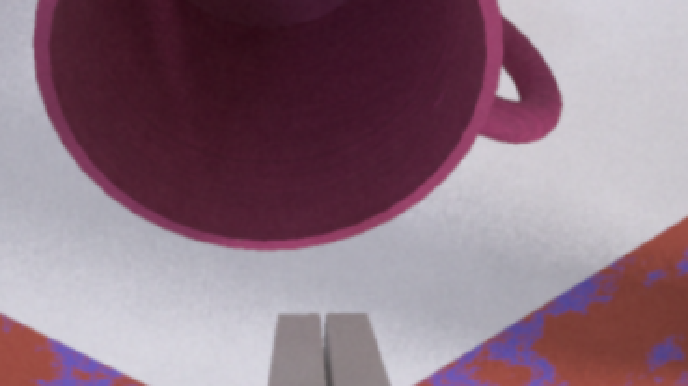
Operator: depth of the mug near (276,36)
a. 111 mm
b. 236 mm
Robot: b
Operator: quick q: the point at (375,232) under 200 mm from the cam?
a. No
b. Yes
Robot: a
Operator: How far is the point at (19,84) from where the picture was taken?
a. 251 mm
b. 72 mm
c. 39 mm
d. 135 mm
Robot: a
Operator: the camera and the point at (358,282) more than 160 mm apart?
a. Yes
b. No
Robot: a
Operator: how far away is the point at (586,86) from the camera in this shot
a. 272 mm
b. 138 mm
Robot: a
Operator: Distance from camera to the point at (27,261): does it exceed 600 mm?
a. No
b. Yes
Robot: a
